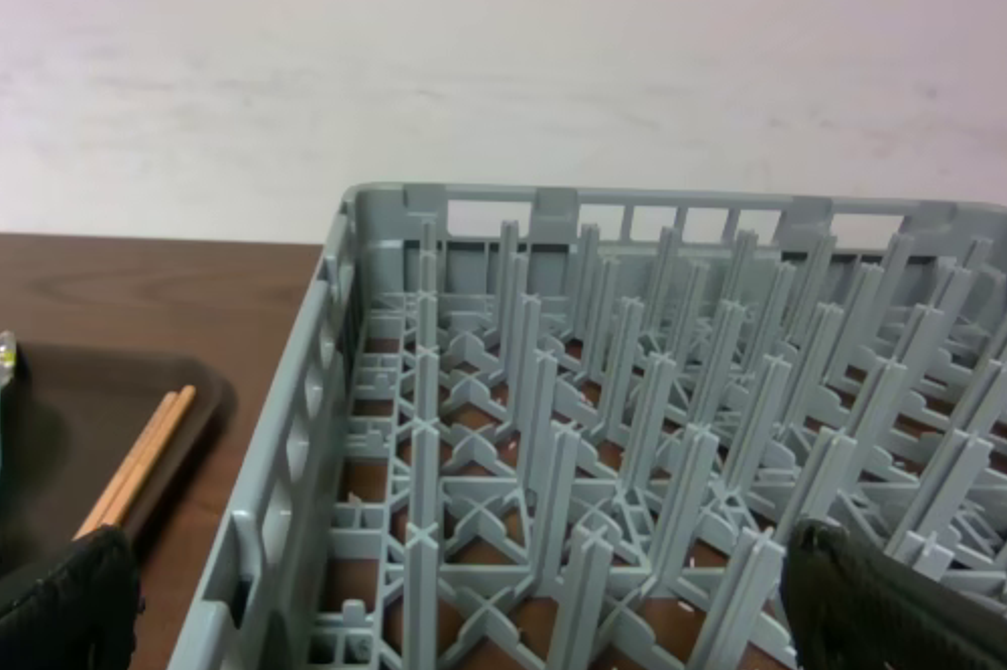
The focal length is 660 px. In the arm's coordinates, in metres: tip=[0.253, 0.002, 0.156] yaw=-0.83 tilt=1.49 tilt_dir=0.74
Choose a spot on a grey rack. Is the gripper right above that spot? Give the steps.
Grey rack: pixel (646, 449)
Spot straight below the gripper: below the picture
Gap right in the picture: about 0.098 m
Gap up in the picture: about 0.191 m
Picture right, in the arm's axes = (cos(yaw), sin(yaw)) = (cos(-0.83), sin(-0.83)) = (0.675, -0.738)
Picture up, in the arm's axes = (-sin(yaw), cos(yaw)) = (0.738, 0.675)
Move = gap right * picture right + gap up * picture up = 0.098 * (0.675, -0.738) + 0.191 * (0.738, 0.675) = (0.207, 0.057) m
New position = tip + move = (0.253, 0.002) + (0.207, 0.057) = (0.460, 0.059) m
Length of the move = sqrt(0.207^2 + 0.057^2) = 0.215 m
Lined up (within 0.02 m)? 0.215 >= 0.02, so no
